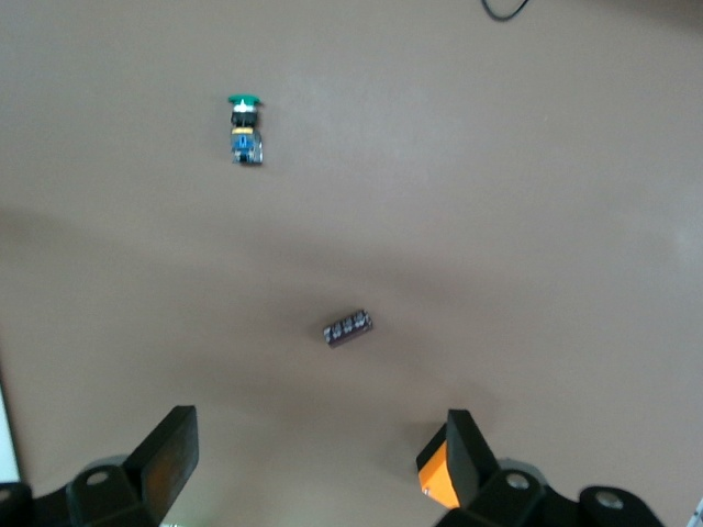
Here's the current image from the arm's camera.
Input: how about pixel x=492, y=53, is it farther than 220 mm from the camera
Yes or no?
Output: Yes
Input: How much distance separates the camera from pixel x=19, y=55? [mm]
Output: 516 mm
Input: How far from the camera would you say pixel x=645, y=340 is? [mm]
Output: 589 mm
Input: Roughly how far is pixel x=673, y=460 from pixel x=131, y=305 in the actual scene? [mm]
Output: 818 mm
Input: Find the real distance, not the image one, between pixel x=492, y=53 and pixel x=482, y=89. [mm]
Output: 43 mm
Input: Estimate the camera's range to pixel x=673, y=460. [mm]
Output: 627 mm
